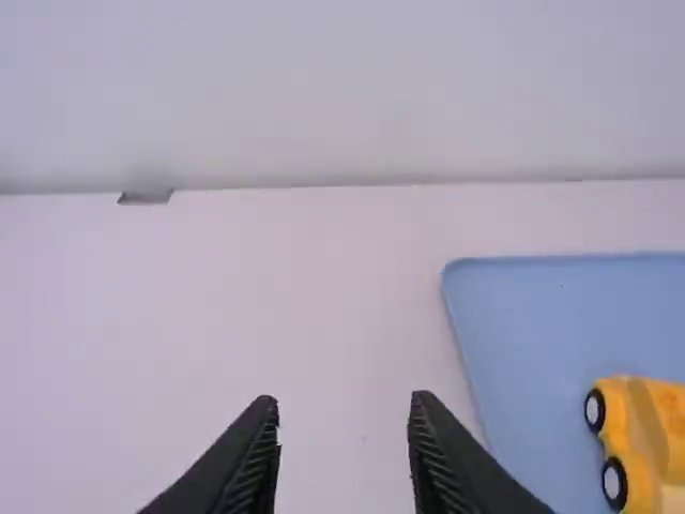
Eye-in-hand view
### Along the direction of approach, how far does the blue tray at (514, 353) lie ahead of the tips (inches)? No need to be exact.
8in

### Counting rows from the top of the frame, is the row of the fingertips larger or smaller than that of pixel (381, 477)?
smaller

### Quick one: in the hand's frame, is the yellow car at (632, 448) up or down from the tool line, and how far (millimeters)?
down by 136mm

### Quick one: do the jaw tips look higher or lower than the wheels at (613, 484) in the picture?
higher

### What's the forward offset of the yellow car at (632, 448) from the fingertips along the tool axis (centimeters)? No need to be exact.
11cm

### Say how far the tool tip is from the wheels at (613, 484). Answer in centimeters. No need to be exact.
25cm

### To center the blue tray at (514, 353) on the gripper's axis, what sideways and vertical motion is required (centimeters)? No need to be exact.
right by 14cm, down by 15cm

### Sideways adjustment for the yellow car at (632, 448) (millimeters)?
right by 171mm

